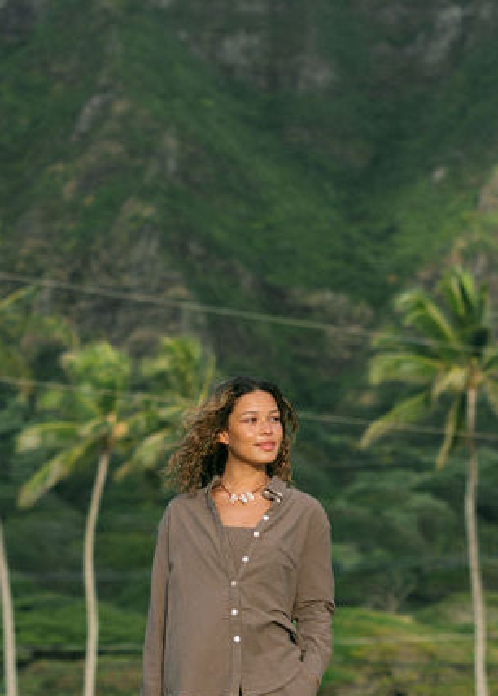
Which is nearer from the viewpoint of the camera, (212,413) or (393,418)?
(212,413)

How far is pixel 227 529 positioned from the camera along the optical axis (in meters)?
5.52

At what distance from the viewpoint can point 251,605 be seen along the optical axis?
541cm

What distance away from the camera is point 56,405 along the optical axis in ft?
160

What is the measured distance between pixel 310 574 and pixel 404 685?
58.1 m

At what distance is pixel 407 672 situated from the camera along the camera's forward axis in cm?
6310

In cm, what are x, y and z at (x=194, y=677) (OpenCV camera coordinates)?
(-19, 114, 531)

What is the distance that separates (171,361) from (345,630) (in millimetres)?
26238

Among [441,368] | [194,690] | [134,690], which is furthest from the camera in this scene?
[134,690]

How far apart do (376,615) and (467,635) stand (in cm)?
586

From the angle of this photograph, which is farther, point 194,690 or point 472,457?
point 472,457

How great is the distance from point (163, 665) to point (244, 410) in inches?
39.0

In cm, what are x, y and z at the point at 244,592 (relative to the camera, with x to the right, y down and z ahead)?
(-1, 87, 542)

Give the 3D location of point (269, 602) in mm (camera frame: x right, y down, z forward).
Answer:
(72, 903, 5418)

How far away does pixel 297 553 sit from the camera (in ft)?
18.1

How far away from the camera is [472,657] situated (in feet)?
226

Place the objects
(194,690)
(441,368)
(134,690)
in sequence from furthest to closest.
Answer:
1. (134,690)
2. (441,368)
3. (194,690)

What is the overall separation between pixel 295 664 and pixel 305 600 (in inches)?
10.5

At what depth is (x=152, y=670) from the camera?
5.51 m

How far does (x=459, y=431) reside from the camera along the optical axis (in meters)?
47.1

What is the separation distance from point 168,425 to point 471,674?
77.8 ft

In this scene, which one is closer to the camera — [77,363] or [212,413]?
[212,413]

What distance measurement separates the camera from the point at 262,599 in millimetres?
5414
